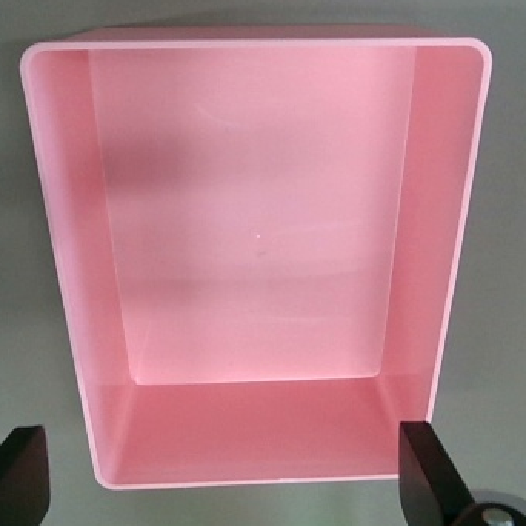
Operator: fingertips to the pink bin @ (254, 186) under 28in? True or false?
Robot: true
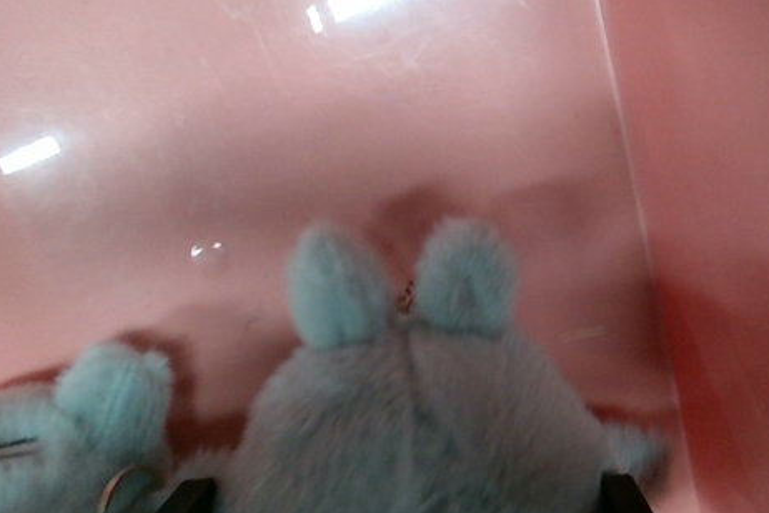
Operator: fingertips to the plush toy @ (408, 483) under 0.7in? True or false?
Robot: false
